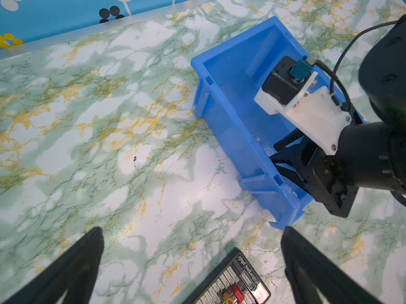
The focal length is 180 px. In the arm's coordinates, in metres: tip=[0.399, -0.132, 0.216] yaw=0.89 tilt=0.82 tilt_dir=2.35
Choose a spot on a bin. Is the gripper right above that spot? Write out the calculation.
Bin: at (227, 116)
Where the gripper would land: (170, 217)
Error right in the picture ~ 0.062 m
Error up in the picture ~ 0.111 m
Picture right, in the arm's axes = (cos(yaw), sin(yaw)) = (cos(0.89), sin(0.89)) = (0.629, 0.777)
Picture up, in the arm's axes = (-sin(yaw), cos(yaw)) = (-0.777, 0.629)
Move = error right * picture right + error up * picture up = 0.062 * (0.629, 0.777) + 0.111 * (-0.777, 0.629) = (-0.047, 0.118) m
Target = tip + move = (0.399, -0.132) + (-0.047, 0.118) = (0.352, -0.014) m
Distance to move = sqrt((-0.047)**2 + 0.118**2) = 0.127 m
Lined up (within 0.02 m)? 0.127 >= 0.02, so no
